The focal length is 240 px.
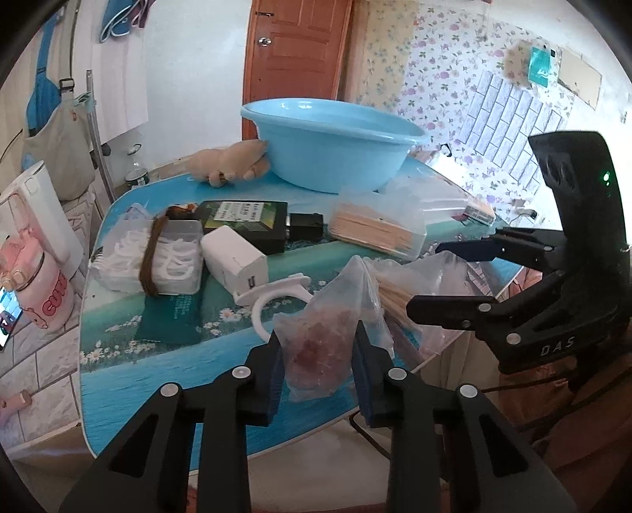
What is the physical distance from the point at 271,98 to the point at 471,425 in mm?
1787

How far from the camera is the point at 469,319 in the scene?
11.2cm

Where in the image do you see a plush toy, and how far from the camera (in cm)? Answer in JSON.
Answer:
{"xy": [229, 166], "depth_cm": 24.1}

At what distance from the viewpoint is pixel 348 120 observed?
0.345 m

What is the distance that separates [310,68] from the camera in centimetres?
132.6

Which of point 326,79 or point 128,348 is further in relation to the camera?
point 326,79

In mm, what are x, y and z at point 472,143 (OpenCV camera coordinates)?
(962, -754, 1145)

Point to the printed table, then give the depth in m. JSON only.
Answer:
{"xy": [130, 379], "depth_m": 0.106}

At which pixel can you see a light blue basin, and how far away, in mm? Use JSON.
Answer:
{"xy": [331, 161], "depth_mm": 227}

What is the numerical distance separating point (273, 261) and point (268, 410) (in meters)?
0.137

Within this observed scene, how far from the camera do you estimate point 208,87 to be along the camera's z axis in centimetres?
104.2

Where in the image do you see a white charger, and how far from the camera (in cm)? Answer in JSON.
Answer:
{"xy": [233, 257], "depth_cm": 14.0}

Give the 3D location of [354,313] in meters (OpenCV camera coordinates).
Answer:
(0.018, 0.023, 0.117)

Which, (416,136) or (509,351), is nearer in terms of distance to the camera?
(509,351)

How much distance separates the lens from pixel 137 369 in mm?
112

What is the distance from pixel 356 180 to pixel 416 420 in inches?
9.46

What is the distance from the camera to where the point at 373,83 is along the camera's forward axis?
1.427m

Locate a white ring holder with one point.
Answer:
(268,299)

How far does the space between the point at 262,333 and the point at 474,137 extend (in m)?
1.620

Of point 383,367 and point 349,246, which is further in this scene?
point 349,246

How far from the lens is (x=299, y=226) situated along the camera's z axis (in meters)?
0.197

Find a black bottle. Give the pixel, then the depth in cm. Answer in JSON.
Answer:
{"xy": [245, 225], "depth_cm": 18.5}

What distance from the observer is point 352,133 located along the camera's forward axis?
0.184 m
